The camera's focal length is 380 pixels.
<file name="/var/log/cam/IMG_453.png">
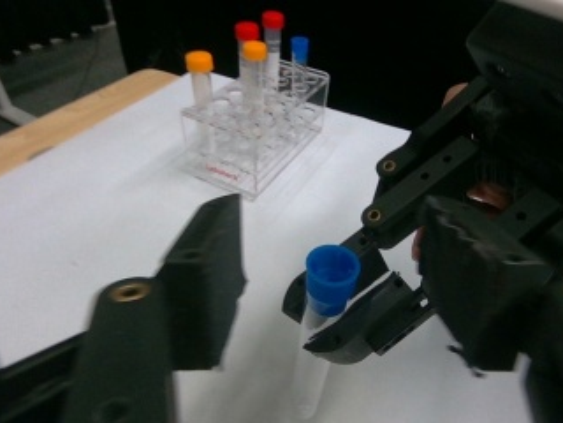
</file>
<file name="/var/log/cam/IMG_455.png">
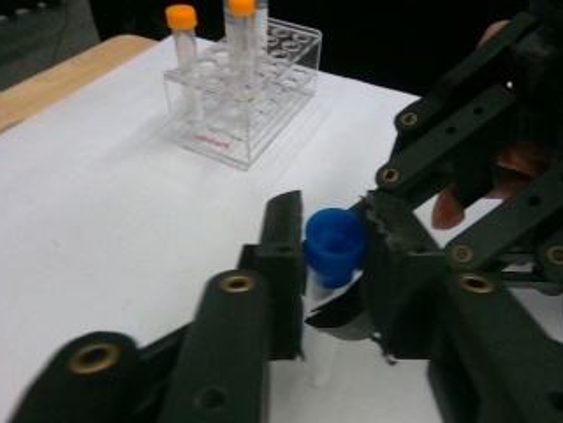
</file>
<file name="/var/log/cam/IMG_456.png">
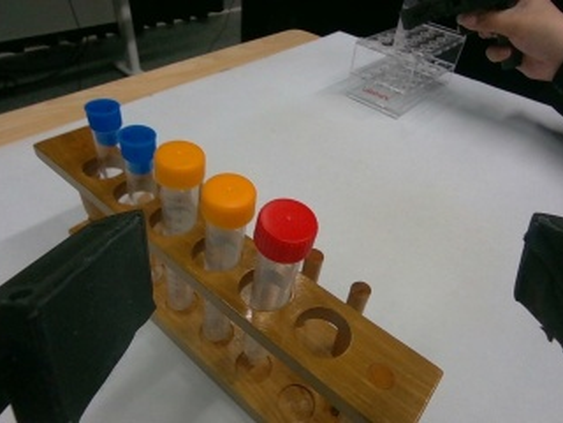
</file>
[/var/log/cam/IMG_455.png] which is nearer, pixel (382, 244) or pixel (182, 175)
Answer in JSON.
{"value": "pixel (382, 244)"}

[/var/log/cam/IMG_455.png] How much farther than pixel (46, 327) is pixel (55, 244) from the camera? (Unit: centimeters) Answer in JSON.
{"value_cm": 4.4}

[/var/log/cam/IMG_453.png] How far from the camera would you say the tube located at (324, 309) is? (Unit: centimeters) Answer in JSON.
{"value_cm": 12.2}

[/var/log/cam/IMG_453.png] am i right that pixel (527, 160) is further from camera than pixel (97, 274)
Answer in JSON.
{"value": false}

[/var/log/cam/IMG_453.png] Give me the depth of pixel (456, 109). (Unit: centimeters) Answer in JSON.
{"value_cm": 14.8}

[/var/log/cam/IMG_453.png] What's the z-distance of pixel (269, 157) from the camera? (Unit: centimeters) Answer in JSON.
{"value_cm": 40.8}

